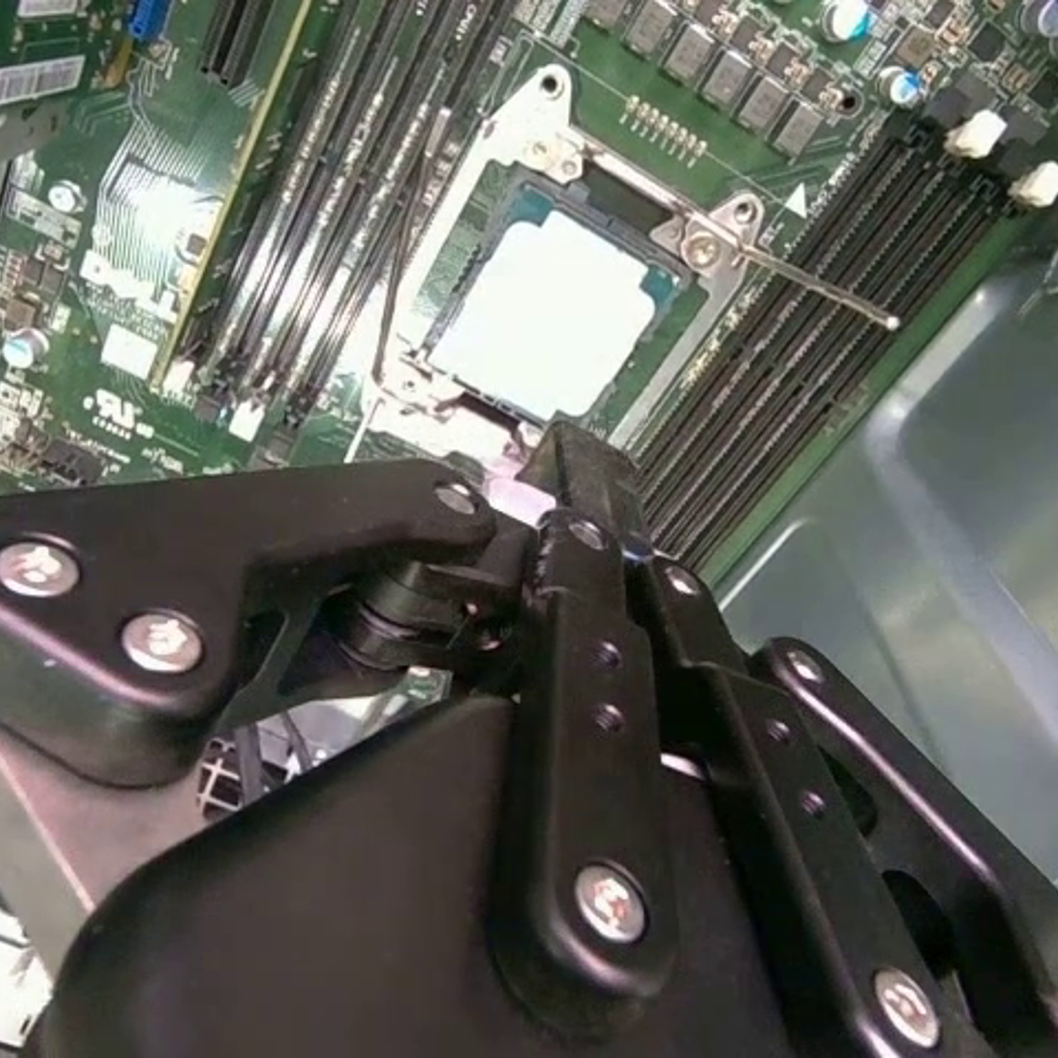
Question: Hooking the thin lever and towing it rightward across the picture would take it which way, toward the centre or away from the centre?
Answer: away from the centre

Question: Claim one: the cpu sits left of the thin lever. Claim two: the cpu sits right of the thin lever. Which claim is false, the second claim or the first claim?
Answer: the second claim

